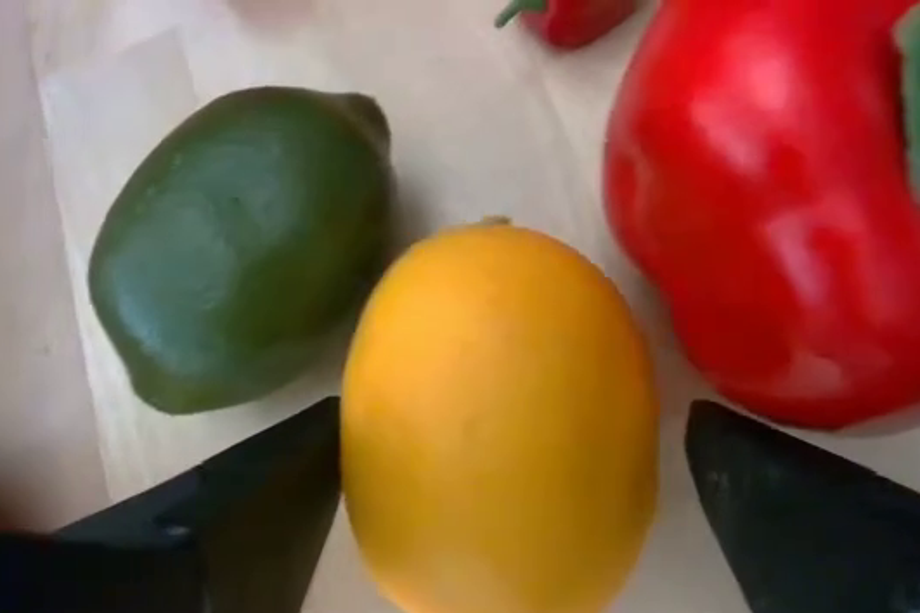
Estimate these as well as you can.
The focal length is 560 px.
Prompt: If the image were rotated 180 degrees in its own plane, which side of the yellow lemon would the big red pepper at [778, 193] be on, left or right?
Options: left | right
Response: left

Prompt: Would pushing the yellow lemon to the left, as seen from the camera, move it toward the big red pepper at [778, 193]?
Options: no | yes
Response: no

